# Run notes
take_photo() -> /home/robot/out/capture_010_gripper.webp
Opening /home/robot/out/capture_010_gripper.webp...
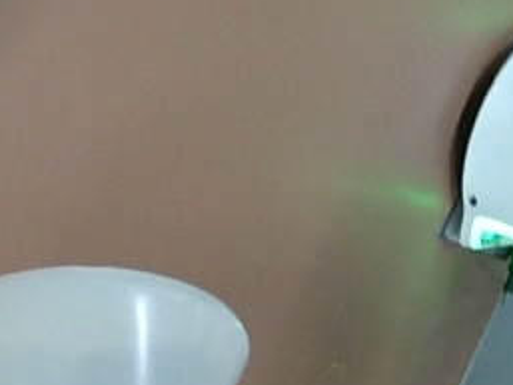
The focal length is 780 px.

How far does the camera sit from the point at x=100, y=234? approximately 350 mm
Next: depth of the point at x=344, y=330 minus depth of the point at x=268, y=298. approximately 87 mm
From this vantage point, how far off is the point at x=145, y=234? approximately 373 mm
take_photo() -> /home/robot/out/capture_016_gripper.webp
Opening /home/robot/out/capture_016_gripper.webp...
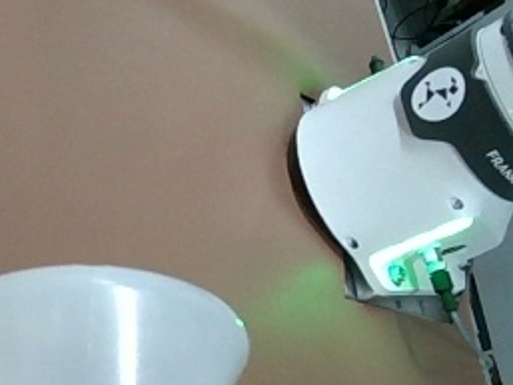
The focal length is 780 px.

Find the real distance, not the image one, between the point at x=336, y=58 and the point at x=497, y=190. approximately 247 mm
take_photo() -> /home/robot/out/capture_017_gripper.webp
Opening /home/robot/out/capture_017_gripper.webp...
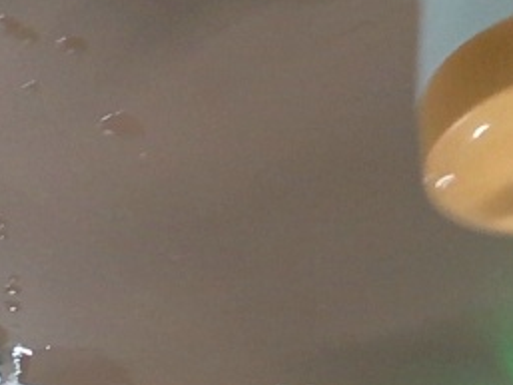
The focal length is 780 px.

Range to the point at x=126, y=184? approximately 441 mm
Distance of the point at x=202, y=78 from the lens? approximately 374 mm
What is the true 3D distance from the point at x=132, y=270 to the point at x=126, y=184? approximately 98 mm
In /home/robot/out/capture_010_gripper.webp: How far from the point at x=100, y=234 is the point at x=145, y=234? approximately 28 mm
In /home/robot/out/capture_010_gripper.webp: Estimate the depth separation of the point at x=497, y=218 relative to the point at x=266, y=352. approximately 112 mm
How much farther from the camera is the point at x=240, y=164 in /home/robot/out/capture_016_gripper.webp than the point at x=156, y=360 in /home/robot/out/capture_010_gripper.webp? 419 mm
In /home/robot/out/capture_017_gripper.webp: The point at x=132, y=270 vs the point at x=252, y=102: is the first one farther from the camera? yes
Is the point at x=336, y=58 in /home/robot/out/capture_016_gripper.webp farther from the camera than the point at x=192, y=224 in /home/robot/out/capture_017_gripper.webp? yes
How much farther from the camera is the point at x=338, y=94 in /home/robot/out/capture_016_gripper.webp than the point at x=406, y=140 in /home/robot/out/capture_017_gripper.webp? 234 mm
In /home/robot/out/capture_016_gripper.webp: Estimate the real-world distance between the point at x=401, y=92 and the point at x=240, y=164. approximately 122 mm
